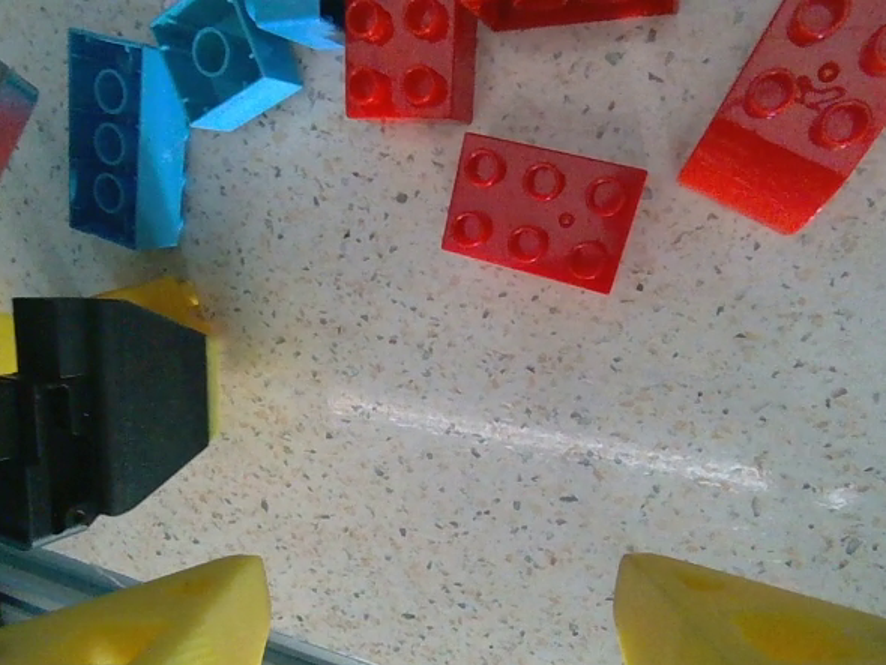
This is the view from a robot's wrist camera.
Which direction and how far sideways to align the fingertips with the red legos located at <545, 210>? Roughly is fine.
Right by 3 centimeters.

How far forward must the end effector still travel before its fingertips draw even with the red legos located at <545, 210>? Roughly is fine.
8 centimeters.

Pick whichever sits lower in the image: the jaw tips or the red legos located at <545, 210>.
The jaw tips.

